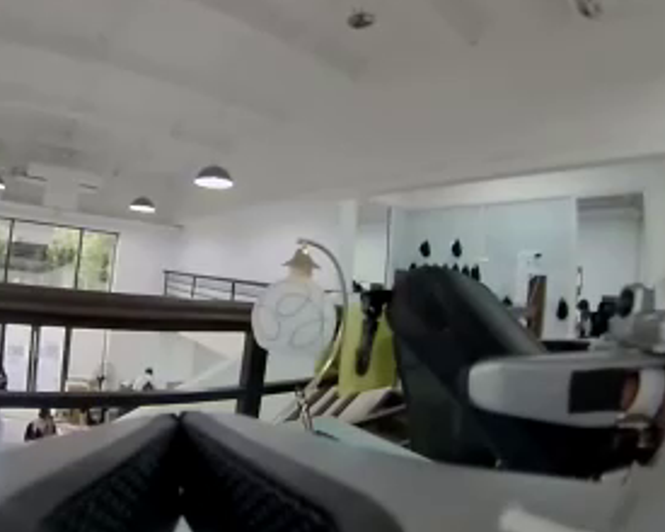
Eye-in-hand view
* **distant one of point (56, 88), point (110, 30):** point (56, 88)
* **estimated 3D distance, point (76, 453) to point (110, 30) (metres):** 4.06
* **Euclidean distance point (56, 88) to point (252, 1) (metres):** 2.61
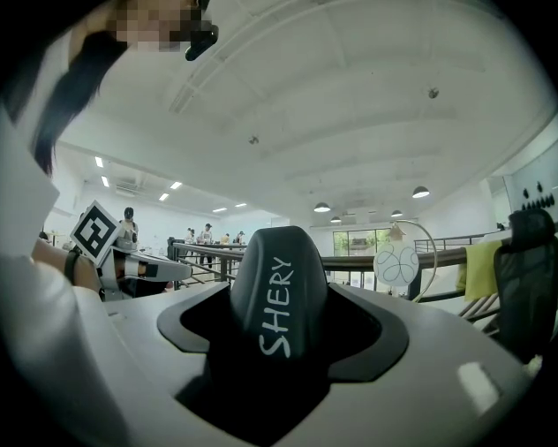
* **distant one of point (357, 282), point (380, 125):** point (357, 282)
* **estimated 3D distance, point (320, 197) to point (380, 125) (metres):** 3.43
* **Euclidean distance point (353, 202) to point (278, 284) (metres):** 6.27
